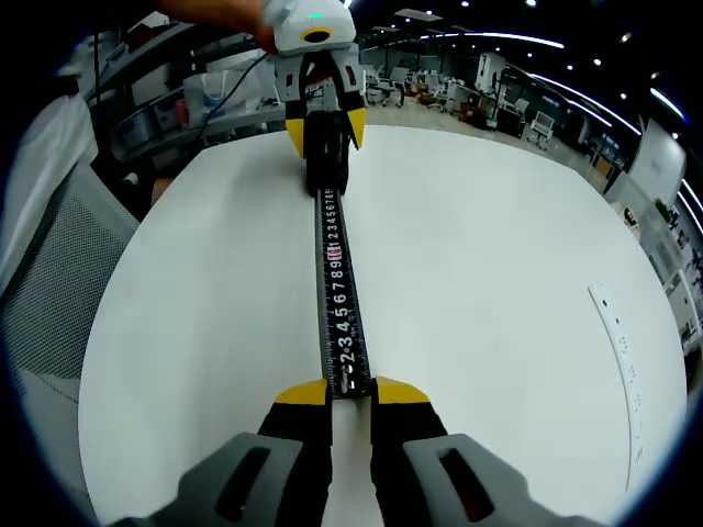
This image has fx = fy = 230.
Q1. Distance of point 283,248 from the lens? Round it.
A1. 20 centimeters

Q2. Quick check: how far is point 480,432 from point 321,400? Round it.
A2. 11 centimeters

Q3. What's the 3D distance the blade at 338,309 to point 406,90? Round it.
A3. 571 centimeters

Q4. How far back from the lens is point 321,400? Round it.
A4. 8 centimeters

Q5. Depth estimate for the blade at 338,309, please. Round it.
A5. 15 centimeters

Q6. Tell me the distance from the viewpoint to point 390,198. Round it.
A6. 25 centimeters

Q7. Work out how far point 390,198 is from point 355,296. Round it.
A7. 14 centimeters

Q8. So how far away from us is point 406,90 in this picture? Round it.
A8. 399 centimeters

